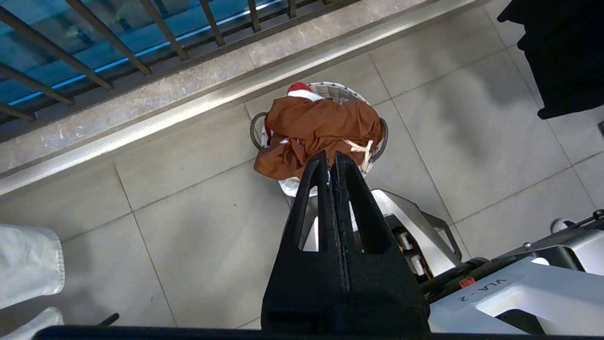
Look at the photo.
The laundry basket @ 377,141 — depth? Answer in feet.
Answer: 3.2 ft
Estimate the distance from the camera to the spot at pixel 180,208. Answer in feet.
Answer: 4.3 ft
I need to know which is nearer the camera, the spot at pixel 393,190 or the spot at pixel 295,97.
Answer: the spot at pixel 295,97
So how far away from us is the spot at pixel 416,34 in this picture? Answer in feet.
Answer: 4.6 ft
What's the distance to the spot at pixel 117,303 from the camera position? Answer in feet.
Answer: 4.2 ft
